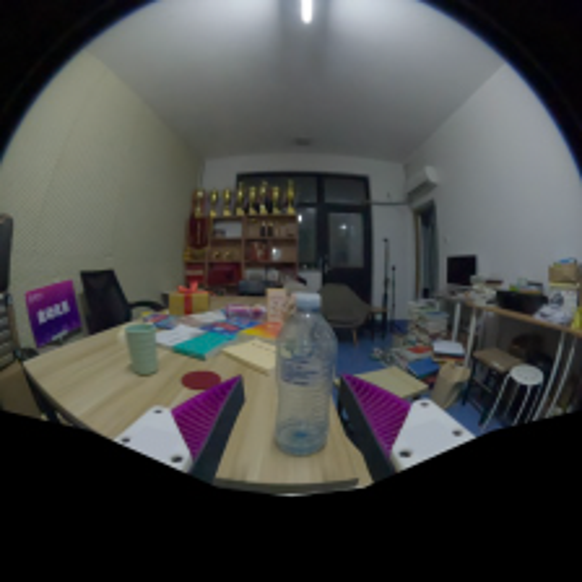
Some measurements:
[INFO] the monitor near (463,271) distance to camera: 6.8 ft.
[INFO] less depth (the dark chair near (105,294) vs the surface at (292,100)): The dark chair near (105,294).
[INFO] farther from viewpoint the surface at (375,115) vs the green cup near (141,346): The surface at (375,115).
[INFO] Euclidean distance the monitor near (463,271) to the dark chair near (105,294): 11.9 ft.
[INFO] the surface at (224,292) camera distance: 11.5 ft.
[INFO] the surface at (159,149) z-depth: 7.2 ft.
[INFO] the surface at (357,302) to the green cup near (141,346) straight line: 9.4 ft.
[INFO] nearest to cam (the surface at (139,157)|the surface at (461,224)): The surface at (139,157).
